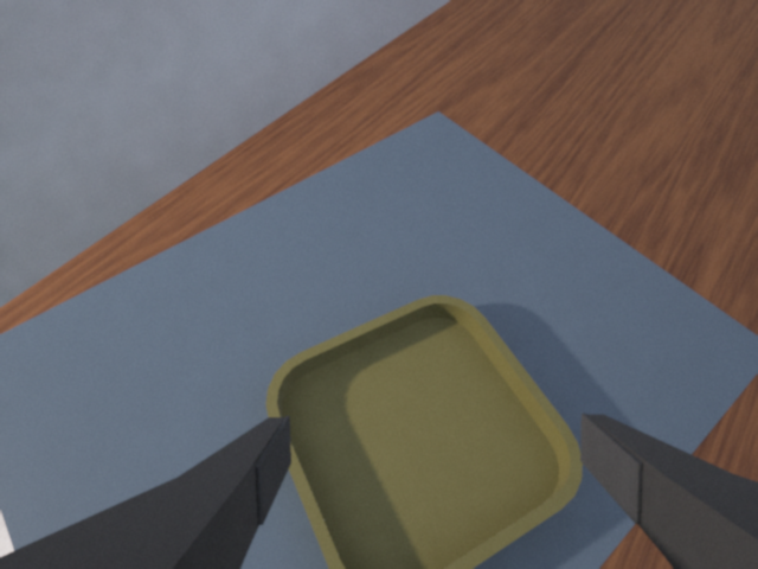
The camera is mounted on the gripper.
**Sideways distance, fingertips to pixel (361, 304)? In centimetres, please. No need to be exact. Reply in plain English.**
3cm left or so.

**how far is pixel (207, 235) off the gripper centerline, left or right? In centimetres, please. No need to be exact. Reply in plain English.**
Close to 17cm left.

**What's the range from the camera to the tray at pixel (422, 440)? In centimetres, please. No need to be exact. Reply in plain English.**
Approximately 31cm.

